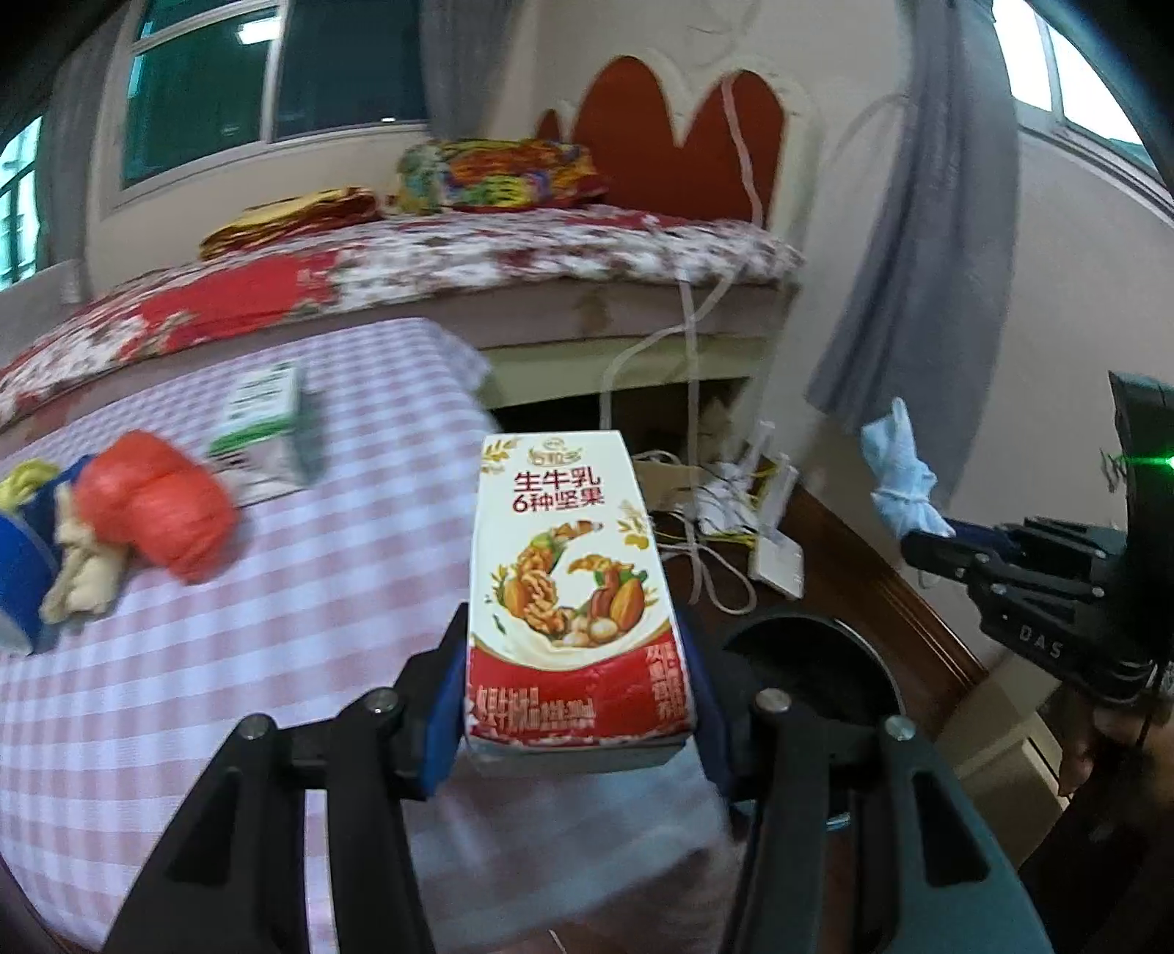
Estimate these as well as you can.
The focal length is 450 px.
For the milk carton at (571, 585), the width is 5.0 cm.
